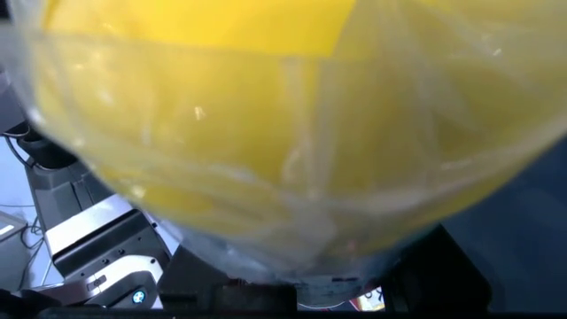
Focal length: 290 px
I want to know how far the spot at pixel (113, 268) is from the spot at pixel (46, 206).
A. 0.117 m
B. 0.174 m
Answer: B
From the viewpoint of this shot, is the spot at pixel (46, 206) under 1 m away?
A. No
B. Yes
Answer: B
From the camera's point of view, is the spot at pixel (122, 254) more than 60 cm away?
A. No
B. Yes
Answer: A
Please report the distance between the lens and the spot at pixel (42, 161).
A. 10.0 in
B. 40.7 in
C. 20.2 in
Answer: C
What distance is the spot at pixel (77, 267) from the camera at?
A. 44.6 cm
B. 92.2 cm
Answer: A
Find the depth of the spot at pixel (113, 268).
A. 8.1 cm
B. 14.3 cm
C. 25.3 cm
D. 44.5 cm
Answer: D
